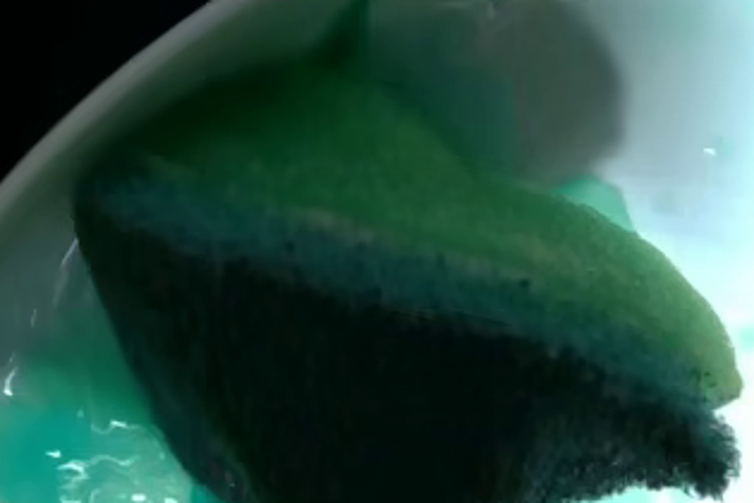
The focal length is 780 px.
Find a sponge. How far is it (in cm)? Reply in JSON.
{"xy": [432, 360], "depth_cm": 7.4}
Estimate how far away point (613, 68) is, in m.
0.088
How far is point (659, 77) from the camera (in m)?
0.090
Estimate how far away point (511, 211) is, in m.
0.085
